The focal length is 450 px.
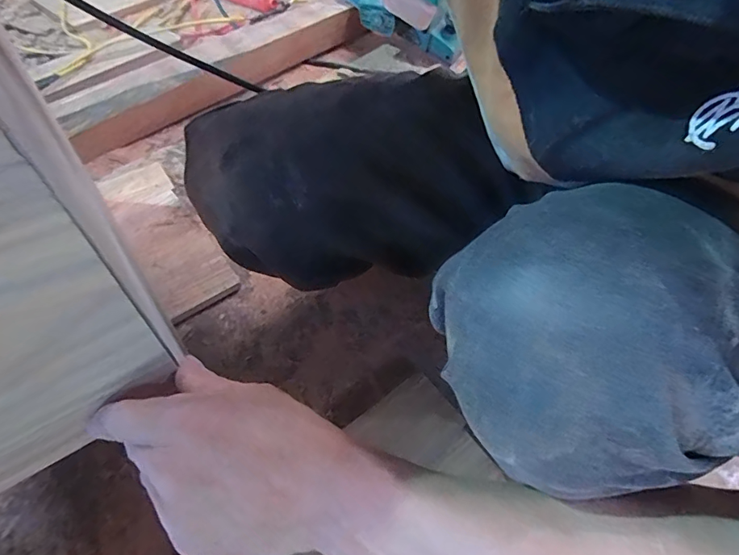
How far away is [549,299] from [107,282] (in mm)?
192

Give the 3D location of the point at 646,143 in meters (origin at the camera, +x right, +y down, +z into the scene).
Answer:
(0.118, -0.057, 0.184)

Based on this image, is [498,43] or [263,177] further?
[263,177]

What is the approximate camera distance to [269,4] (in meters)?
1.025

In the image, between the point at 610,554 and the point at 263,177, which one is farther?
the point at 263,177

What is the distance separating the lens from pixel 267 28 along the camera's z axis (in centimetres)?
83.8

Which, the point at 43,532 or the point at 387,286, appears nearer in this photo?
the point at 43,532

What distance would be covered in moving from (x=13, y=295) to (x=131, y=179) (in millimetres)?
586

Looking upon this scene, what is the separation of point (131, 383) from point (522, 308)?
232 mm

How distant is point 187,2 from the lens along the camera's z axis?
3.413 ft

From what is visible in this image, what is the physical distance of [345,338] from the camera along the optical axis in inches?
22.56

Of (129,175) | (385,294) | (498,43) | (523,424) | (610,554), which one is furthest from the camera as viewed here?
(129,175)

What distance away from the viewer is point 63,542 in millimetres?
455

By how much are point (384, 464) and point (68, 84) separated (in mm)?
826

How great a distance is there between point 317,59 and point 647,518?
94.1 centimetres

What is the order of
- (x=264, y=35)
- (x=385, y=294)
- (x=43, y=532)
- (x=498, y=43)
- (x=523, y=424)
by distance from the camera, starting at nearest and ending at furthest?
(x=523, y=424) → (x=498, y=43) → (x=43, y=532) → (x=385, y=294) → (x=264, y=35)

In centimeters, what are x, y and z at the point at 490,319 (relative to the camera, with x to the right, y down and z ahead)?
(4.6, 1.6, 16.8)

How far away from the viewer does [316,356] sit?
56.3 centimetres

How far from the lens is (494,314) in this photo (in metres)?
0.166

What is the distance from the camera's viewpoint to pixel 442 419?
50.4cm

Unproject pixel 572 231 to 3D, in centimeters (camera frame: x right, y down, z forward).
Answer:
(7.6, -1.7, 16.3)

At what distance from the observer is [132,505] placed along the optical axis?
479mm

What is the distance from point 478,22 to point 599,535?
269 mm
